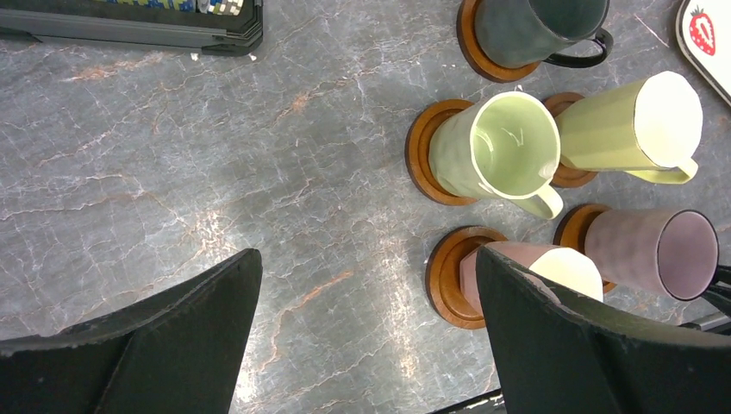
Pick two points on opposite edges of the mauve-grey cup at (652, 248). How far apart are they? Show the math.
True size: about 8.2 cm
Opposite edges: (642, 289), (662, 210)
Size in the image = sqrt((662 - 642)^2 + (289 - 210)^2) = 81 px
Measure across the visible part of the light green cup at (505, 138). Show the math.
True size: about 8.9 cm
Opposite edges: (490, 198), (517, 92)
Size in the image = sqrt((517 - 490)^2 + (198 - 92)^2) = 109 px
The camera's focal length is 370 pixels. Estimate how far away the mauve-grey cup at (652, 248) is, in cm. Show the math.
Depth = focal length * true size / size in the image = 370 * 8.2 / 81 = 37.5 cm
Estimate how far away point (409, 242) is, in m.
0.382
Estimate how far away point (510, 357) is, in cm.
11.3
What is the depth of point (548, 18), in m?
0.378
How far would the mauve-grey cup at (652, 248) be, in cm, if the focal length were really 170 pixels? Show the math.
Depth = focal length * true size / size in the image = 170 * 8.2 / 81 = 17.2 cm
